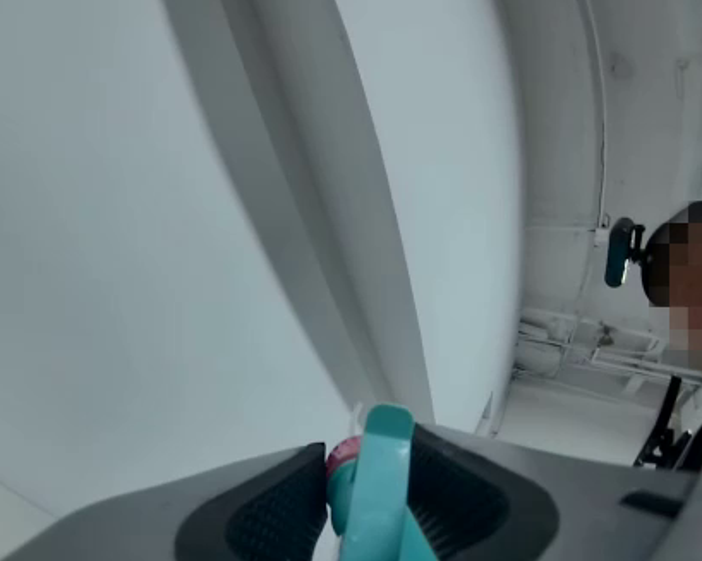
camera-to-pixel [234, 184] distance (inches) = 13.7
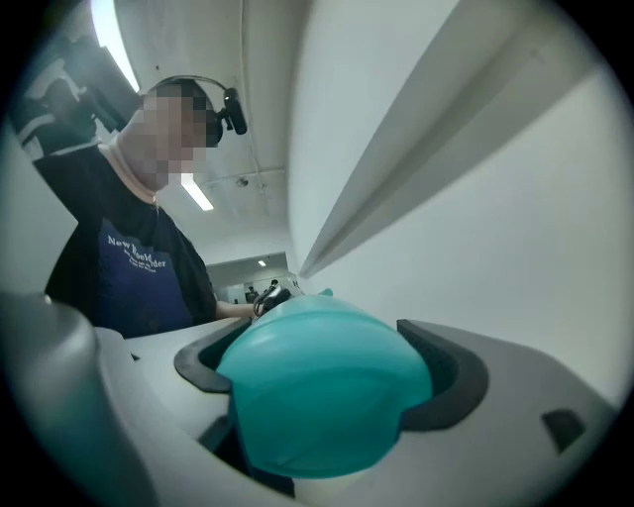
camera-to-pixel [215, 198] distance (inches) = 99.1
